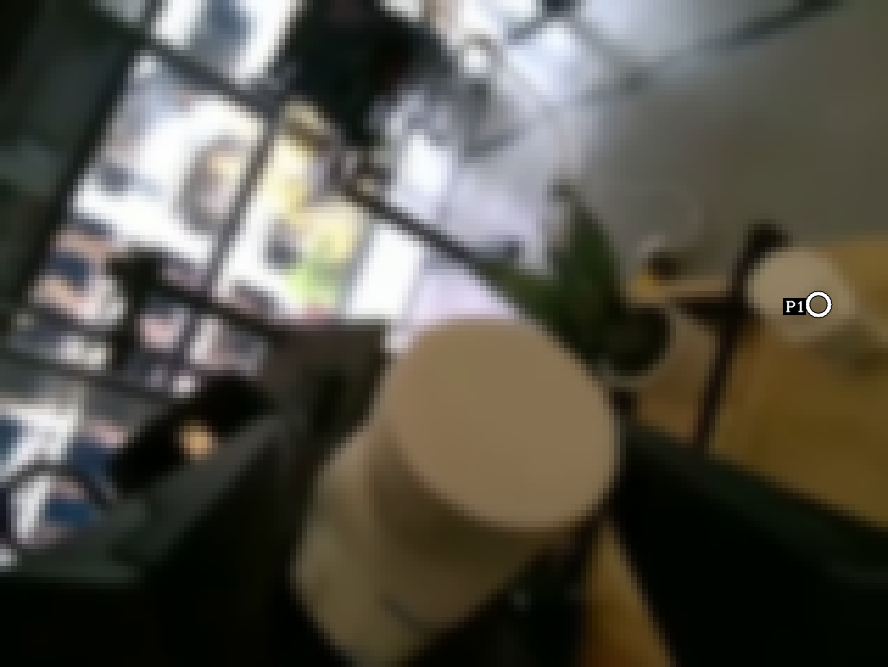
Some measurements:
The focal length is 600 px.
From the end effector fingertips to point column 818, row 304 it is 294 millimeters.
